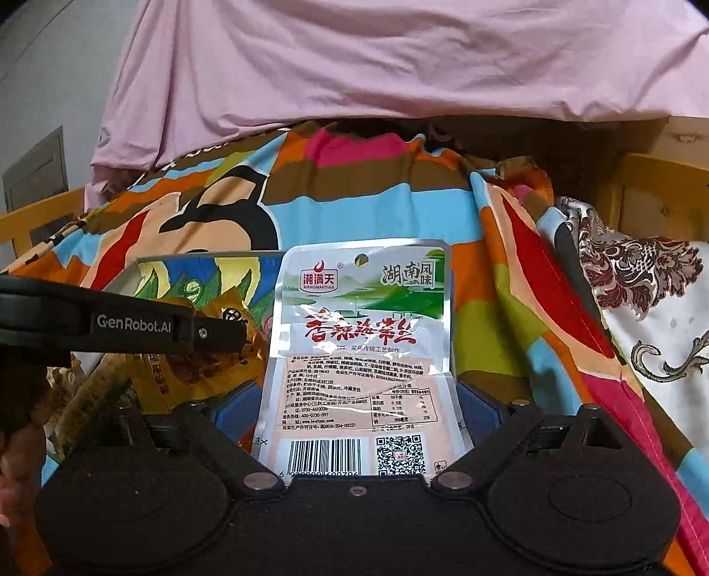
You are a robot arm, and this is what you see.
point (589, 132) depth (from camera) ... 0.416 m
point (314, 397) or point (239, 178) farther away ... point (239, 178)
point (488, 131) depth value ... 0.497 m
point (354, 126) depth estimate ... 0.459 m
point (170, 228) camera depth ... 0.366 m
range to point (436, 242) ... 0.163 m
